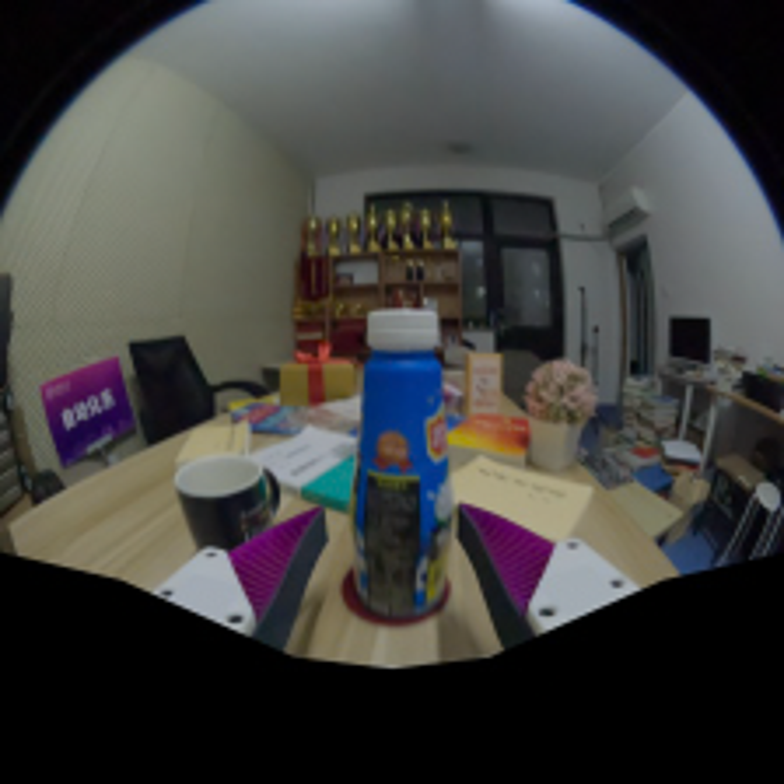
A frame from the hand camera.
What gripper opening do I need for the blue bottle located at (404, 530) in centimeters?
Answer: 4.7 centimeters.
what depth is the blue bottle located at (404, 530) at
Use centimeters.
Answer: 15.5 centimeters.
